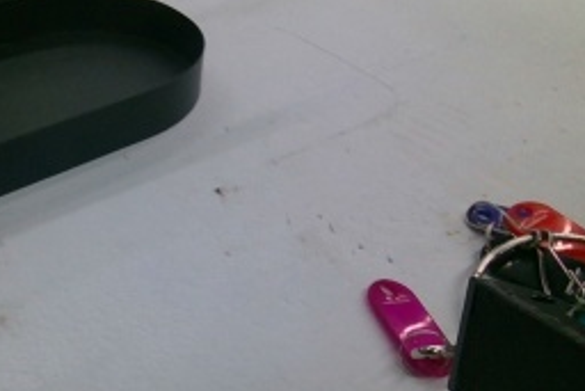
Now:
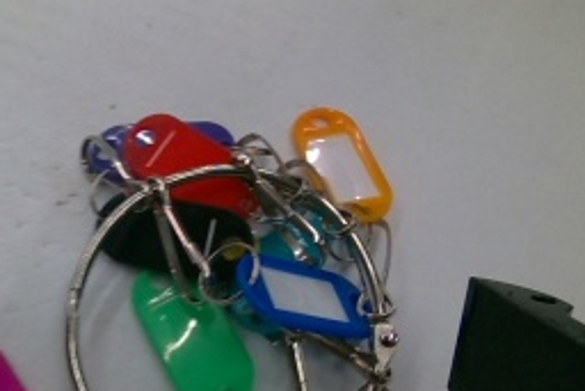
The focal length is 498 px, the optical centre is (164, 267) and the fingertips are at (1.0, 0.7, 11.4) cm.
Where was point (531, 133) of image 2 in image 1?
out of view
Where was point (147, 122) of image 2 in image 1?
[526, 204]
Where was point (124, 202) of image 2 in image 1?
[512, 240]
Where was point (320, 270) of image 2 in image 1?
out of view
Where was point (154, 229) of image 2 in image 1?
[534, 260]
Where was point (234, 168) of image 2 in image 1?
out of view
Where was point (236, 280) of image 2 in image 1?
out of view
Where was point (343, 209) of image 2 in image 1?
out of view
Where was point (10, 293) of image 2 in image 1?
[415, 268]
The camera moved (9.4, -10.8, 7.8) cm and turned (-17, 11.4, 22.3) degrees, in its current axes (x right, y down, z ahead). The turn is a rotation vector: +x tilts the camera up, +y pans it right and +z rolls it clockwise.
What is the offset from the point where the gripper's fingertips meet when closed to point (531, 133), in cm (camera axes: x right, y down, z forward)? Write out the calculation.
Same point in image 1: out of view, so can't triangulate
Depth ~ 16.8 cm
Right of the camera = (x - centre x) * depth / focal length = (531 - 164) * 16.8 / 498 = 12.4 cm
Down from the camera = (y - centre y) * depth / focal length = (133 - 267) * 16.8 / 498 = -4.5 cm
Offset = (right, down, depth) - fingertips = (12.4, -4.5, 16.8) - (1.0, 0.7, 11.4) = (11.4, -5.2, 5.4) cm
Between the fingers? no
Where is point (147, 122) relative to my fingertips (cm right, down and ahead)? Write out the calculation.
Same point in image 1: (526, 204)
Lens distortion: small
Without the rotation = (526, 204) rotated by (17, -11.4, -22.3) degrees = (349, -58)
Parallax in x = 349 - 147 = 202 px
Pixels from centre = 349 - 164 = 185 px
Depth = (focal length * move right - pixels from centre * move ahead) / parallax = (498 * 9.4 - 185 * 7.8) / 202 = (4681.2 - 1443) / 202 = 3238.2 / 202 = 16.0 cm
Right of the camera = (x - centre x) * depth / focal length = (147 - 164) * 16.0 / 498 = -0.5 cm
Down from the camera = (y - centre y) * depth / focal length = (122 - 267) * 16.0 / 498 = -4.7 cm
Offset = (right, down, depth) - fingertips = (-0.5, -4.7, 16.0) - (1.0, 0.7, 11.4) = (-1.5, -5.4, 4.6) cm
Between the fingers? no
